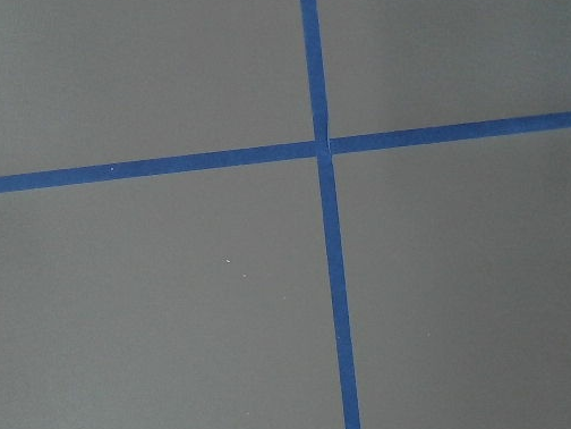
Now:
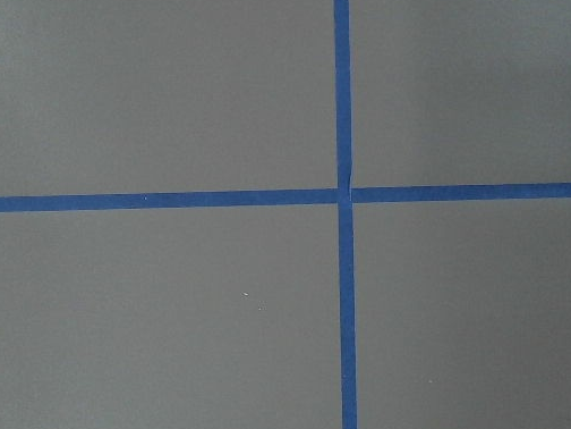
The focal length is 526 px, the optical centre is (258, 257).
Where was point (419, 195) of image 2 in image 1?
[401, 140]
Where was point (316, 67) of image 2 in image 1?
[281, 12]
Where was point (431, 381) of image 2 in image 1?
[428, 333]
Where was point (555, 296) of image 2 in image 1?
[550, 234]
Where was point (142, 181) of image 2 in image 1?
[107, 151]
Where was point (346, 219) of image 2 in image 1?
[326, 172]
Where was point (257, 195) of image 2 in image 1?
[231, 156]
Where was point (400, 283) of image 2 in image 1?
[388, 234]
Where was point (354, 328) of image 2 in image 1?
[344, 286]
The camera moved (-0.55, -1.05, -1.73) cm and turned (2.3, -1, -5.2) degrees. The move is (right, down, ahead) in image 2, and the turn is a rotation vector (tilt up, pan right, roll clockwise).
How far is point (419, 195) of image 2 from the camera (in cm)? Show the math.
Same point in image 1: (401, 140)
Lens distortion: small
With the camera's turn undone = (401, 140) rotated by (-2.3, 1, 5.2) degrees = (419, 175)
Disparity in y = 175 − 195 = -20 px
Pixels from centre = 175 − 257 = -82 px
Depth = (focal length × move down − pixels from centre × move ahead) / disparity = (526 × (-1.05) − (-82) × (-1.73)) / (-20) = (-552.3 − 141.86) / (-20) = -694.16 / (-20) = 34.7 cm
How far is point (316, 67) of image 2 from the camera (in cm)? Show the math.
Same point in image 1: (281, 12)
Lens distortion: small
With the camera's turn undone = (281, 12) rotated by (-2.3, 1, 5.2) degrees = (311, 40)
Disparity in y = 40 − 67 = -27 px
Pixels from centre = 40 − 257 = -217 px
Depth = (focal length × move down − pixels from centre × move ahead) / disparity = (526 × (-1.05) − (-217) × (-1.73)) / (-27) = (-552.3 − 375.41) / (-27) = -927.71 / (-27) = 34.4 cm
